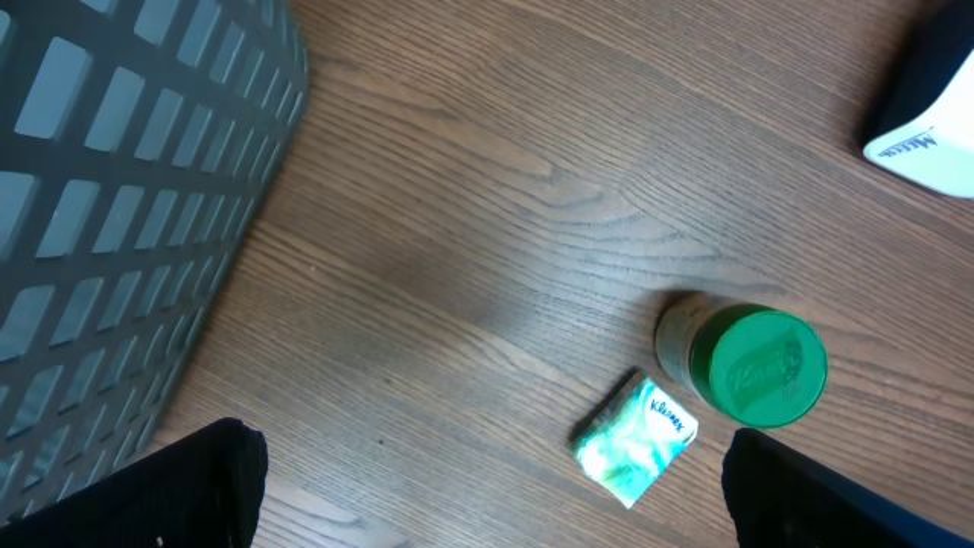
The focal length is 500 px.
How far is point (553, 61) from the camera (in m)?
0.332
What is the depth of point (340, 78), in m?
0.331
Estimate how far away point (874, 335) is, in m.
0.349
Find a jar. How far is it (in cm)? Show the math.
Pixel: (741, 352)
Opposite edges: (715, 408), (766, 306)
Size in the image = √((766 − 715)² + (408 − 306)²) = 114 px
Actual size ≈ 6.1 cm
Depth = focal length × actual size ÷ size in the image = 500 × 6.1 ÷ 114 = 26.8 cm
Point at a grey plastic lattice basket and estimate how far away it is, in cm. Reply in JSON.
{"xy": [154, 86], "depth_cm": 16.1}
